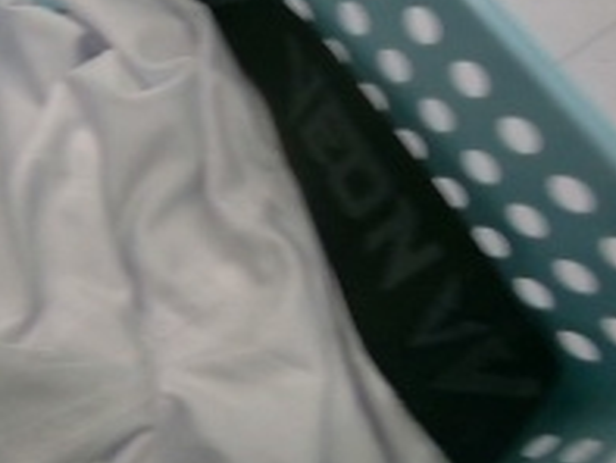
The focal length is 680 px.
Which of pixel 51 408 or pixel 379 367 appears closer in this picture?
pixel 51 408

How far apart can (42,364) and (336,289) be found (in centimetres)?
7.0

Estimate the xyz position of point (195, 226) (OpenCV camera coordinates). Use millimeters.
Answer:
(-29, -1, 174)

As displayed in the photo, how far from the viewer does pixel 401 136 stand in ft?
0.534

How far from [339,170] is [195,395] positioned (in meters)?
0.063

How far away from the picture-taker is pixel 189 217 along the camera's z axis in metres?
0.174

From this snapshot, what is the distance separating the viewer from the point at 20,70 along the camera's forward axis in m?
0.170

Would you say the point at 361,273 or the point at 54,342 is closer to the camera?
the point at 54,342

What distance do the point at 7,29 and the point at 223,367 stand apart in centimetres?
10.5

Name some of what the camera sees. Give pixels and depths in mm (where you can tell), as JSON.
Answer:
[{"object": "white cloth", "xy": [107, 236], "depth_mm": 161}, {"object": "black band", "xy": [342, 176]}]

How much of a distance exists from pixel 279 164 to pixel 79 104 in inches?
2.14

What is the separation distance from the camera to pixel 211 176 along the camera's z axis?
6.88 inches

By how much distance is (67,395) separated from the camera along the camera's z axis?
135 millimetres

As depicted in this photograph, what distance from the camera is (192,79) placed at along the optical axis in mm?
176

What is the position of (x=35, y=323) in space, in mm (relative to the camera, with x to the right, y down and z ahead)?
(-59, 20, 145)

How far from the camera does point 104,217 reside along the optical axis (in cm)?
16.2

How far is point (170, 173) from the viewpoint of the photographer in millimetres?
172

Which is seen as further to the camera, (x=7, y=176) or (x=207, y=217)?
(x=207, y=217)
